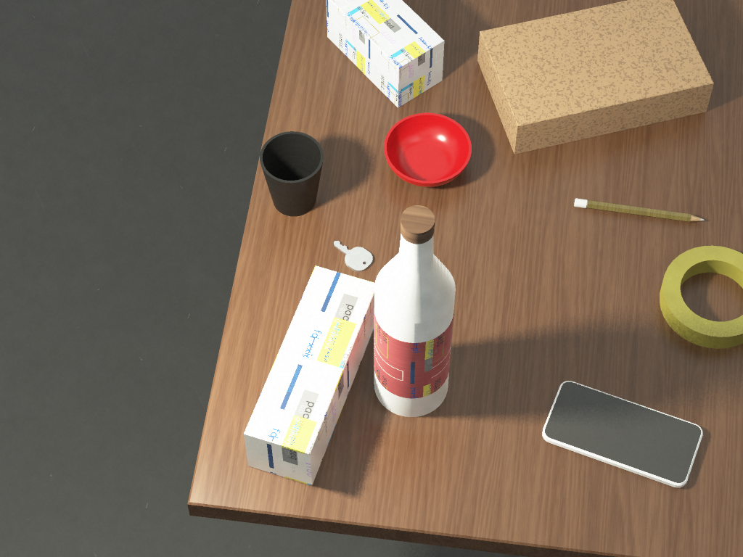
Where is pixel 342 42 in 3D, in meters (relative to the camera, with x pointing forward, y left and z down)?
(1.970, 0.033, -0.273)

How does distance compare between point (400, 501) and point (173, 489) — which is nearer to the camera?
point (400, 501)

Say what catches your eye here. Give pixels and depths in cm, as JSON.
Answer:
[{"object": "box", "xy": [387, 45], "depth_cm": 189.9}, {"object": "pencil", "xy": [635, 210], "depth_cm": 185.6}]

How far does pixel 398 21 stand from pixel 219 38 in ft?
3.269

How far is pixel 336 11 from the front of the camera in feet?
6.359

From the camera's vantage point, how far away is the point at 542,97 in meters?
1.883

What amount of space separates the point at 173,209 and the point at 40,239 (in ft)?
0.688

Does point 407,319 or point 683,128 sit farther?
point 683,128

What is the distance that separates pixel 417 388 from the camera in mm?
1680

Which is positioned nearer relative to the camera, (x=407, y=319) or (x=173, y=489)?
(x=407, y=319)

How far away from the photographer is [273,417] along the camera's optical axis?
1650mm

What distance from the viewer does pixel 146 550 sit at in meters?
2.370

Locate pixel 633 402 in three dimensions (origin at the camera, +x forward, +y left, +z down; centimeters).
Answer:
(173.1, -26.6, 12.6)

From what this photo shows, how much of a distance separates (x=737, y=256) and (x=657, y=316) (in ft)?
0.354

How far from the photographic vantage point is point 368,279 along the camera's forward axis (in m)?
1.819

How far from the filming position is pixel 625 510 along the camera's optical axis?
5.497 ft

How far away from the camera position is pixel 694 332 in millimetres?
1759

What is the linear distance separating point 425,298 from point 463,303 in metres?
0.249
